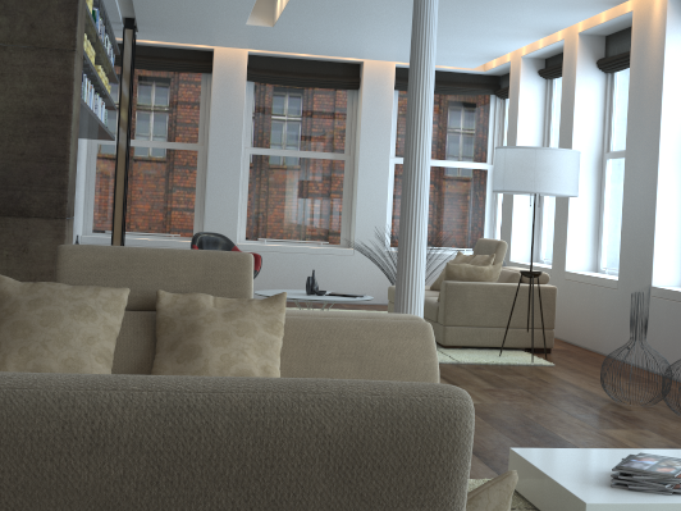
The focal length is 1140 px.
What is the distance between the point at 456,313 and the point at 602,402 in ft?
8.36

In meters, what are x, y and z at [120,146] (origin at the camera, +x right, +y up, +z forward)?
(-2.31, 1.16, 12.21)

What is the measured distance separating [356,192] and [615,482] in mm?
10088

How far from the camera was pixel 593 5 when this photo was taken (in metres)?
9.42

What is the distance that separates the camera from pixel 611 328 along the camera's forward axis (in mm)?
9724

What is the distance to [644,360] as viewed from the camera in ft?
29.6

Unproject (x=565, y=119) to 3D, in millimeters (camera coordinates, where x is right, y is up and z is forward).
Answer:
(2235, 1350, 11128)

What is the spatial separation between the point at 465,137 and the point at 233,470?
44.5 ft

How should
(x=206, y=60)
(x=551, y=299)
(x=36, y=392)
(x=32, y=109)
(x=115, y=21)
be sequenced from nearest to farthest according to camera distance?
(x=36, y=392) → (x=32, y=109) → (x=551, y=299) → (x=115, y=21) → (x=206, y=60)

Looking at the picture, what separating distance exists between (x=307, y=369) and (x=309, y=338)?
0.44 feet

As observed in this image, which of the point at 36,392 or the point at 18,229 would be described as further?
the point at 18,229

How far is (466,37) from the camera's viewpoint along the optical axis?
11.6m

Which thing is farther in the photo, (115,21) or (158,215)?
(158,215)

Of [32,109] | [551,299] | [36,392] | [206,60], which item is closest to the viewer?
[36,392]

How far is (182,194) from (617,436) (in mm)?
8821

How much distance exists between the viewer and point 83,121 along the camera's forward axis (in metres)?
9.23

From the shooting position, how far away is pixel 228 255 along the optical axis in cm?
476

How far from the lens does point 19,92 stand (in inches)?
270

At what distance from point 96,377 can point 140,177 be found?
42.4 ft

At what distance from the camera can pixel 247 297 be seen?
15.5 ft

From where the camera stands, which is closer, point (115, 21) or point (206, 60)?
point (115, 21)

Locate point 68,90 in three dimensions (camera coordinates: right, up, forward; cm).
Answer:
(-161, 99, 689)

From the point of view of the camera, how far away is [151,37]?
43.0 feet
